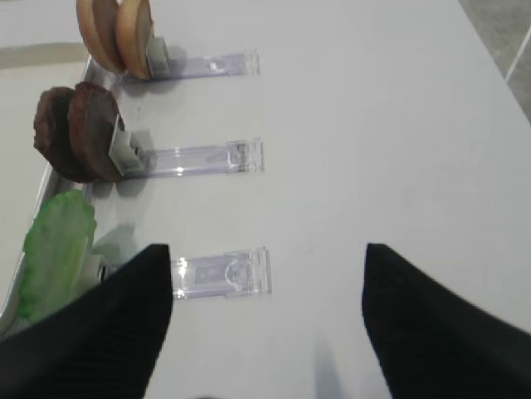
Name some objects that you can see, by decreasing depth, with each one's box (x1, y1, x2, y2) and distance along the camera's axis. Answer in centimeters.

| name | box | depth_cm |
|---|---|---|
| clear plastic holder | [122, 37, 260, 84] | 47.9 |
| tan toy bun | [115, 0, 153, 80] | 41.3 |
| tan toy bun | [76, 0, 126, 73] | 40.7 |
| clear plastic holder | [109, 116, 265, 179] | 38.9 |
| brown toy patty | [68, 82, 122, 181] | 34.6 |
| brown toy patty | [33, 87, 94, 183] | 33.8 |
| clear plastic holder | [172, 248, 272, 300] | 33.7 |
| green toy lettuce | [18, 190, 100, 323] | 27.6 |

